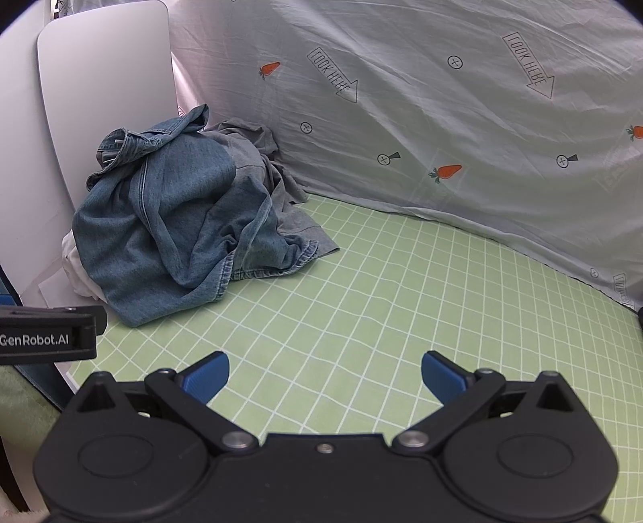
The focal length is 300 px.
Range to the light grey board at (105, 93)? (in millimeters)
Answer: around 438 millimeters
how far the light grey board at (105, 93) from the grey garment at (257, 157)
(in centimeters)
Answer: around 42.5 centimeters
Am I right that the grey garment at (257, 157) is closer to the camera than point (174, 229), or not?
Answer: nope
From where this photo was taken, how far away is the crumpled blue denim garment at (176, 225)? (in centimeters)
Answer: around 43.6 centimeters
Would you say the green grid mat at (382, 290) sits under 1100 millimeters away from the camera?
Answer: yep
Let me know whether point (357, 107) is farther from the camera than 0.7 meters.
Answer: nope
